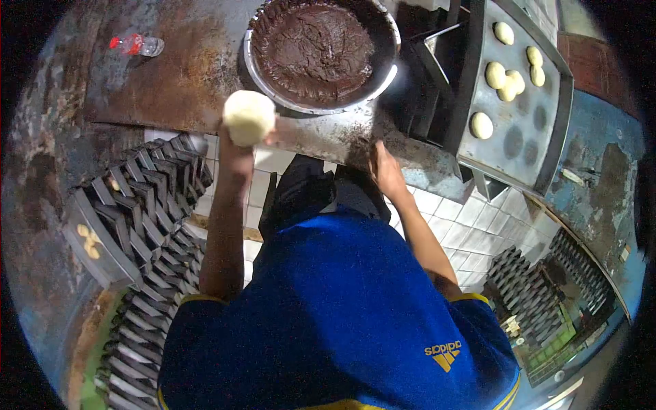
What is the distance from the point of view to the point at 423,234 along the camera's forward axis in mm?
430

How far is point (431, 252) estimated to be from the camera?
1.346ft

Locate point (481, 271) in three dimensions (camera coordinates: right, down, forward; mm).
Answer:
(2063, 852, 2223)

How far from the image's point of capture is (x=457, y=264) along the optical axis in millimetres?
2082

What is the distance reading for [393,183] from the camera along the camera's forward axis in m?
0.469

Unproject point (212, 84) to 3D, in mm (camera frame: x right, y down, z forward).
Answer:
(-334, -357, 472)

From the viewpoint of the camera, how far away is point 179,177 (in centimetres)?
97.3

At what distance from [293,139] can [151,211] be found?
74.2cm

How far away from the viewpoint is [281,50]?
0.406 m

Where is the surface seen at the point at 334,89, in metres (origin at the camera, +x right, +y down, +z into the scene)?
(0.017, -0.306, 0.487)

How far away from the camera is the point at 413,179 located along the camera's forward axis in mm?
682

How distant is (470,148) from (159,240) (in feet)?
3.969

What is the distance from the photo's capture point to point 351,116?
564 millimetres

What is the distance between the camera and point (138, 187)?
2.202 ft
